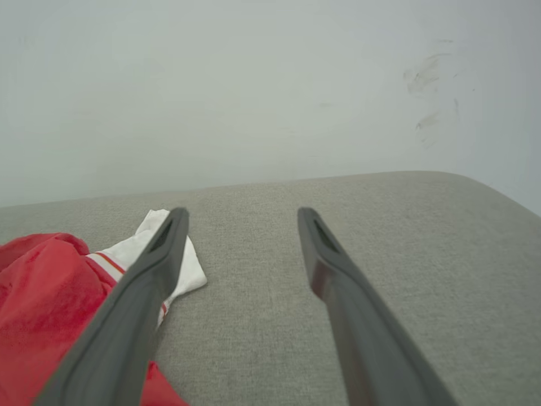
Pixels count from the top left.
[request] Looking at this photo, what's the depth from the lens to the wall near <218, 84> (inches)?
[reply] The camera is 20.1 in from the wall near <218, 84>.
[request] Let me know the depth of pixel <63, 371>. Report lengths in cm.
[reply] Close to 5.0 cm.
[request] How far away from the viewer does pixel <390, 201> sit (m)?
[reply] Estimated at 0.358 m.
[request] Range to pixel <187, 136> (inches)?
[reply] Roughly 21.8 in from the viewpoint.
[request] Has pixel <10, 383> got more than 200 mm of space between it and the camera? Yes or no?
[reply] no
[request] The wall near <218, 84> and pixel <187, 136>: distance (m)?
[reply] 0.121 m
